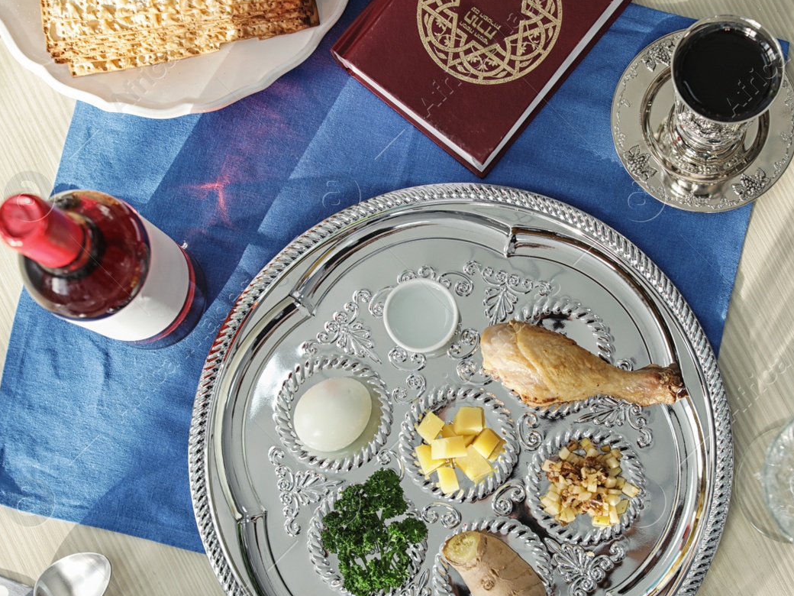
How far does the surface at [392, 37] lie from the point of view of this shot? 0.597 m.
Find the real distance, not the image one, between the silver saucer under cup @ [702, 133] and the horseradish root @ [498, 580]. 0.300 m.
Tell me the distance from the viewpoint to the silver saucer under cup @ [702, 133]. 0.562 m.
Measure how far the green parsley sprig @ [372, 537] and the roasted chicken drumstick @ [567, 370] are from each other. 0.164 m.
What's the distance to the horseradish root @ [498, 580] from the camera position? 0.572 m.
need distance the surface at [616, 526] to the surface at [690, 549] 0.049 m.
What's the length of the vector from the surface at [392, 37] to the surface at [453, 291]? 0.168 m.
